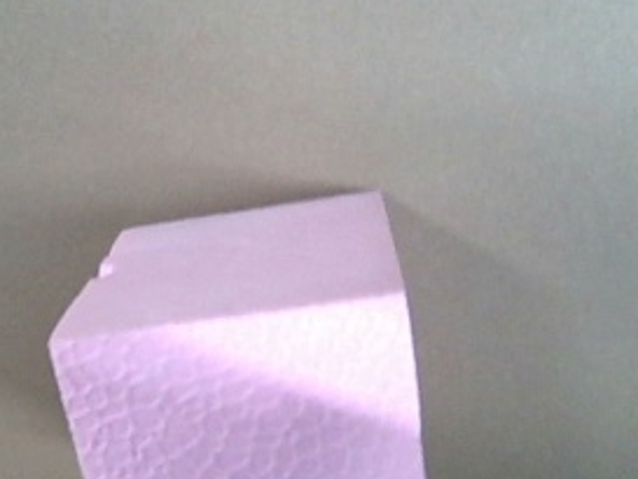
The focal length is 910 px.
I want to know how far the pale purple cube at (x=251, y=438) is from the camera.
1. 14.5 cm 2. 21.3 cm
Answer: 1.
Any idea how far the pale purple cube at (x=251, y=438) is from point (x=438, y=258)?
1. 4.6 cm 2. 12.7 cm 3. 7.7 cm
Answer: 3.
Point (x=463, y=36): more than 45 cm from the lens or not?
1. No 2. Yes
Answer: 1.
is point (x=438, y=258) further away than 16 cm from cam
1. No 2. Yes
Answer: 2.
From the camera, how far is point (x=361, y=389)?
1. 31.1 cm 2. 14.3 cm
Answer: 2.
